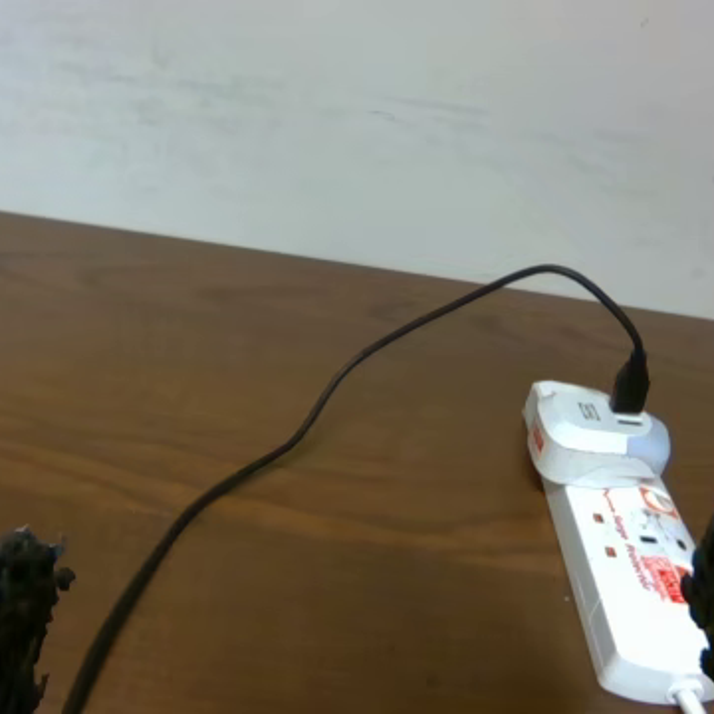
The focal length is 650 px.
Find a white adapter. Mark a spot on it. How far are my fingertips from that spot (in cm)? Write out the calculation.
Where the fingertips would meet: at (355, 590), depth ≈ 9.5 cm
White adapter: at (597, 449), depth ≈ 33.1 cm
Ahead = object depth - fingertip depth = 33.1 - 9.5 = 23.6 cm
Right of the fingertips ≈ 12.5 cm
Down from the fingertips ≈ 1.4 cm
Distance = √(ahead² + right² + down²) = √(23.6² + 12.5² + 1.4²) = 26.7 cm
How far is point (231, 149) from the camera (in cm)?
57.7
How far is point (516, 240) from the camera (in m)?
0.601
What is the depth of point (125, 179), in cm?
59.6
